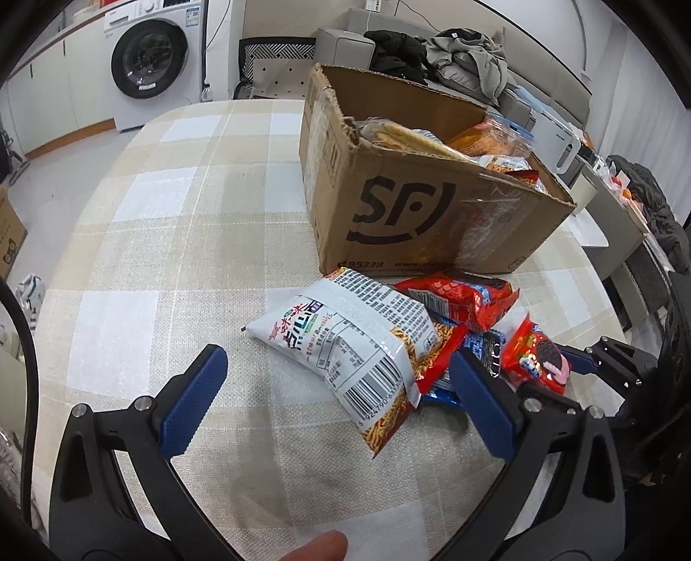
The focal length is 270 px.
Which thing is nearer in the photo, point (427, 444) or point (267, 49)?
point (427, 444)

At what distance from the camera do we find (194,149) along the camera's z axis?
1.003 feet

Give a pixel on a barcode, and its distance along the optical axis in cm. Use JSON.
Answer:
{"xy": [372, 389], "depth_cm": 12.1}

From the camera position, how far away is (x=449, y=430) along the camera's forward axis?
0.16 meters

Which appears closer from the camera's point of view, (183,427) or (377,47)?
(183,427)

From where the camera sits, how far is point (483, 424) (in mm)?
71

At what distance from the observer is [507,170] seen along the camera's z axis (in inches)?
7.03

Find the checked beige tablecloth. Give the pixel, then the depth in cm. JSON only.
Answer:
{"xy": [182, 242], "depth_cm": 21.4}

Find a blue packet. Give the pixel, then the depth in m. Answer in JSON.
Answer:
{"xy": [479, 345], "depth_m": 0.158}

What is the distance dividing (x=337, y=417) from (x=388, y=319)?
7.7cm

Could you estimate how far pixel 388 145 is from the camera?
15.2cm

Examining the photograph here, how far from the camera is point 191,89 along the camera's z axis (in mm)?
1278

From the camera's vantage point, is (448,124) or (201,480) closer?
(201,480)

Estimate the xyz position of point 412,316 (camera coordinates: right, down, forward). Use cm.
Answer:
(4.4, 2.6, 14.8)

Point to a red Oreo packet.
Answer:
(535,358)

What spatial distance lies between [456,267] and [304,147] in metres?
0.20

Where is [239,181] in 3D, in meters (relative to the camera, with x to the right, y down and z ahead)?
(-0.111, -0.101, 0.276)

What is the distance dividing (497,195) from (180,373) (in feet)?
0.82

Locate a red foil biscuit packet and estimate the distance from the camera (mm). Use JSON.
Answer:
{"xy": [466, 298], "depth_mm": 157}

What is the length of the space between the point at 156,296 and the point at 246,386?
0.10 meters

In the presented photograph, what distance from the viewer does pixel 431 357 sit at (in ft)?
0.48

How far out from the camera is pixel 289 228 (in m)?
0.25
